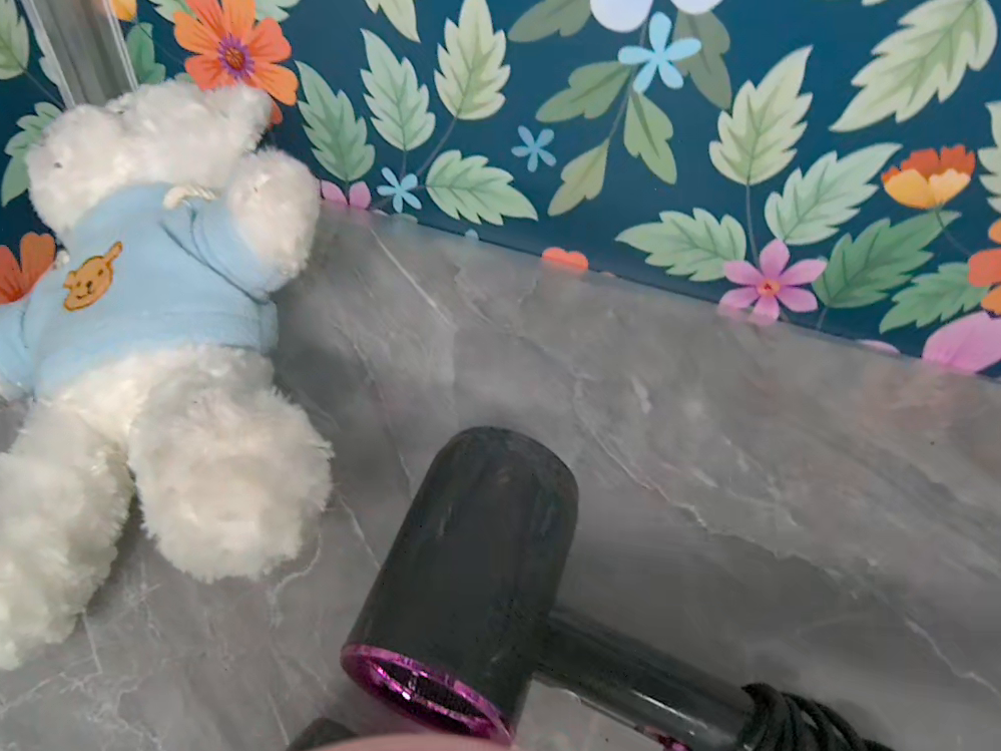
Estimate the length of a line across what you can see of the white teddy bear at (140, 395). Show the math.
Physical size ≈ 26.5 cm
Opposite edges: (80, 616), (224, 90)
Size in pixels = √((224 - 80)² + (616 - 90)²) = 545 px
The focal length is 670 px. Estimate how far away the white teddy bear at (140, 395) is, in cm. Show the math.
Distance from the camera = focal length · physical size / size in pixels = 670 · 26.5 / 545 = 32.6 cm
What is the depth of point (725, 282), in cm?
43.9
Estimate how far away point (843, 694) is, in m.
0.311
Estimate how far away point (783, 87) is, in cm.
34.9
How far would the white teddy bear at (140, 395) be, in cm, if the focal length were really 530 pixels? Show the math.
Distance from the camera = focal length · physical size / size in pixels = 530 · 26.5 / 545 = 25.8 cm
